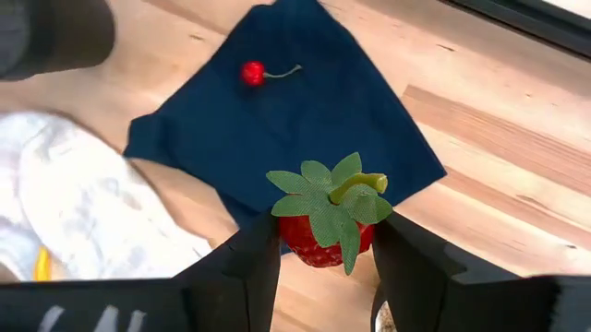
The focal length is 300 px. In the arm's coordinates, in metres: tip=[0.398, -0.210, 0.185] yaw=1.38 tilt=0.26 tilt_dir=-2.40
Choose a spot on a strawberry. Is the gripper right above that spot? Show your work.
Strawberry: pixel (322, 226)
Spot straight below the gripper: (330, 216)
Gap right in the image: about 0.000 m
Gap up in the image: about 0.003 m
Image right, in the arm's axes = (cos(yaw), sin(yaw)) = (cos(1.38), sin(1.38)) = (0.190, 0.982)
Image up, in the arm's axes = (-sin(yaw), cos(yaw)) = (-0.982, 0.190)
Move = gap right * image right + gap up * image up = 0.000 * (0.190, 0.982) + 0.003 * (-0.982, 0.190) = (-0.003, 0.001) m
New position = tip + move = (0.398, -0.210) + (-0.003, 0.001) = (0.395, -0.209) m
Distance to move = sqrt((-0.003)^2 + 0.001^2) = 0.003 m
Lined up (within 0.02 m)? 0.003 < 0.02, so yes
